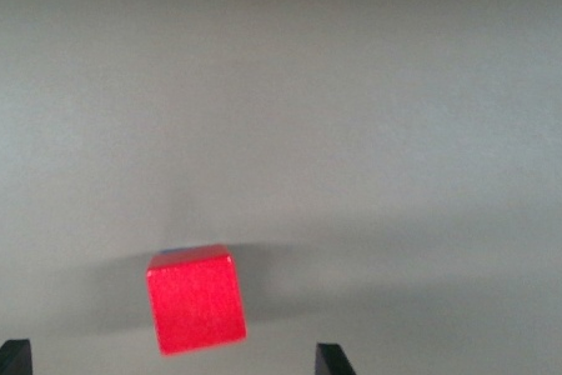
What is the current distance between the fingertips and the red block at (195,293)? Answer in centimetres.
12 centimetres.

